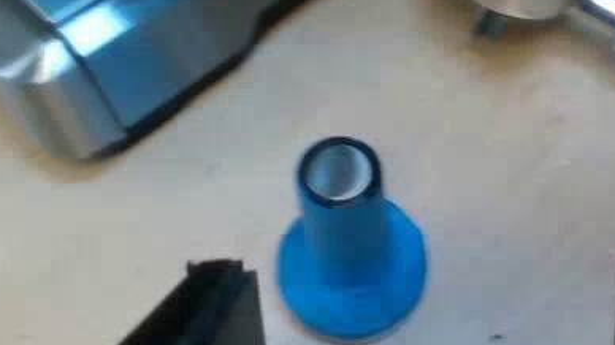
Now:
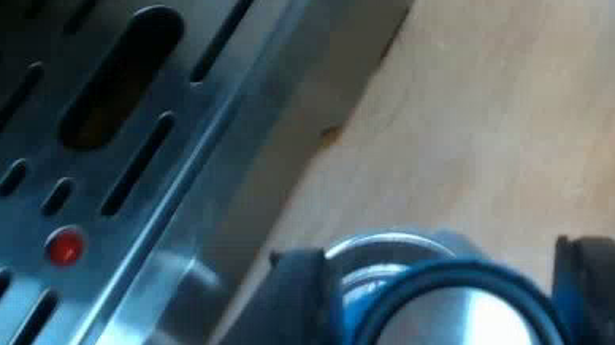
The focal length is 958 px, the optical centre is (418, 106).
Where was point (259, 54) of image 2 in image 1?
out of view
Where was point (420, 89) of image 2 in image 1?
out of view
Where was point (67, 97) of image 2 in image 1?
out of view
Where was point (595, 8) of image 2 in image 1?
out of view
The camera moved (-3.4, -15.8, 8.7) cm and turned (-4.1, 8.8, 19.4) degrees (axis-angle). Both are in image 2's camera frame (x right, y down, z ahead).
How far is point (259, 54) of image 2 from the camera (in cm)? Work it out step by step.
In image 1: out of view, so can't triangulate
Depth ≈ 30.6 cm
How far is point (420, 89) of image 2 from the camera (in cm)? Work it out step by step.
In image 1: out of view, so can't triangulate
Depth ≈ 36.5 cm
